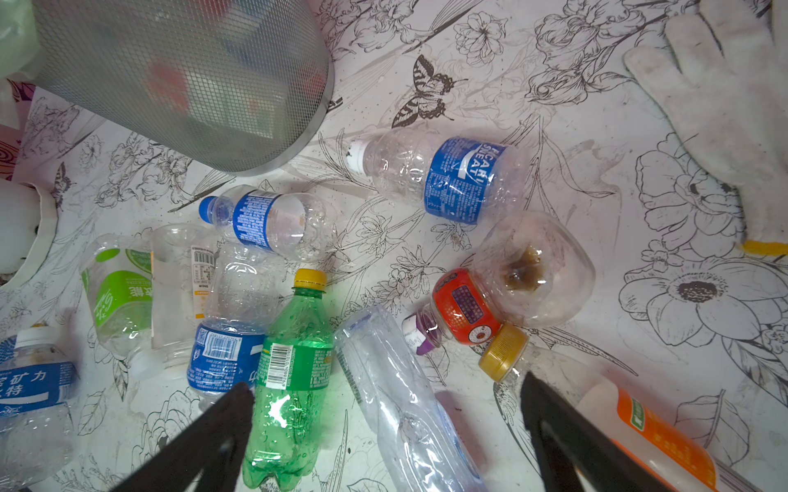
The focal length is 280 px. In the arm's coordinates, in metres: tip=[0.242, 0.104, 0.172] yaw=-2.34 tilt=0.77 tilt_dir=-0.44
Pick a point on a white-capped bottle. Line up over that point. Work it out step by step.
White-capped bottle: at (463, 178)
Going straight down, the gripper lands at: (444, 350)
Error right in the picture ≈ 0.028 m
Error up in the picture ≈ 0.123 m
Picture right, in the arm's axes = (cos(yaw), sin(yaw)) = (cos(-2.34), sin(-2.34)) = (-0.696, -0.718)
Picture up, in the arm's axes = (-sin(yaw), cos(yaw)) = (0.718, -0.696)
Move = error right · picture right + error up · picture up = 0.028 · (-0.696, -0.718) + 0.123 · (0.718, -0.696) = (0.069, -0.106) m
Target = tip + move = (0.242, 0.104) + (0.069, -0.106) = (0.311, -0.002) m
Distance to move = √(0.069² + (-0.106)²) = 0.126 m
Lined up already (within 0.02 m)? 0.126 ≥ 0.02, so no
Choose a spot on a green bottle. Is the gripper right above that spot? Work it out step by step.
Green bottle: at (294, 371)
Going straight down, the gripper lands at: (444, 350)
Error right in the picture ≈ -0.112 m
Error up in the picture ≈ -0.014 m
Picture right, in the arm's axes = (cos(yaw), sin(yaw)) = (cos(-2.34), sin(-2.34)) = (-0.696, -0.718)
Picture up, in the arm's axes = (-sin(yaw), cos(yaw)) = (0.718, -0.696)
Move = error right · picture right + error up · picture up = -0.112 · (-0.696, -0.718) + (-0.014) · (0.718, -0.696) = (0.068, 0.090) m
Target = tip + move = (0.242, 0.104) + (0.068, 0.090) = (0.310, 0.194) m
Distance to move = √(0.068² + 0.090²) = 0.113 m
Lined up (within 0.02 m)? 0.113 ≥ 0.02, so no
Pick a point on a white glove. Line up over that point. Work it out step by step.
White glove: at (702, 93)
Going straight down, the gripper lands at: (444, 350)
Error right in the picture ≈ 0.223 m
Error up in the picture ≈ 0.197 m
Picture right, in the arm's axes = (cos(yaw), sin(yaw)) = (cos(-2.34), sin(-2.34)) = (-0.696, -0.718)
Picture up, in the arm's axes = (-sin(yaw), cos(yaw)) = (0.718, -0.696)
Move = error right · picture right + error up · picture up = 0.223 · (-0.696, -0.718) + 0.197 · (0.718, -0.696) = (-0.014, -0.297) m
Target = tip + move = (0.242, 0.104) + (-0.014, -0.297) = (0.228, -0.193) m
Distance to move = √((-0.014)² + (-0.297)²) = 0.297 m
Lined up already (within 0.02 m)? 0.297 ≥ 0.02, so no
